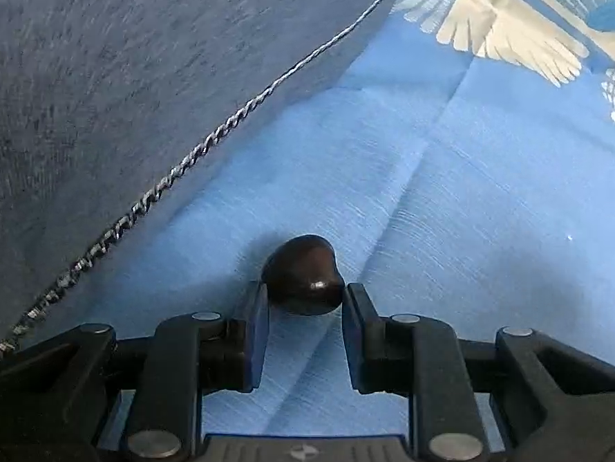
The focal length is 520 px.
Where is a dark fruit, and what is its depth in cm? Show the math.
Pixel: (303, 275)
Opposite edges: (289, 240), (314, 315)
Size in pixels = sqrt((314 - 289)^2 + (315 - 240)^2) = 79 px
Real size: about 2.4 cm
Distance from the camera = focal length * real size / size in pixels = 520 * 2.4 / 79 = 15.8 cm
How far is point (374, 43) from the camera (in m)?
0.330
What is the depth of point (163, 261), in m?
0.194
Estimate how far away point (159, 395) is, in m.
0.073
